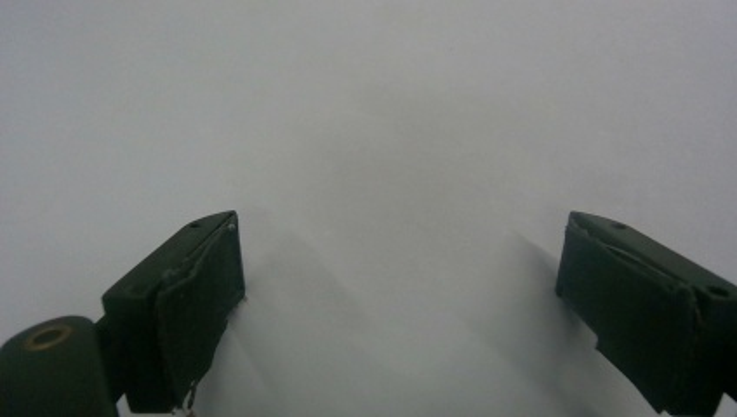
Looking at the spot at (148, 49) and the spot at (171, 301), the camera sits closer to the spot at (171, 301).
Relative to the spot at (565, 355), the spot at (478, 129) is further back by 29 millimeters.
Taking depth into account, the spot at (218, 79) and the spot at (539, 238) are 131 millimeters apart.
Of the two, the spot at (218, 79) and the spot at (539, 238), the one nearest the camera is the spot at (539, 238).
The range from the camera to the spot at (398, 181) is 129 millimeters.
A string stretched from the spot at (398, 181) to the spot at (478, 129) would measure 36 millimeters.
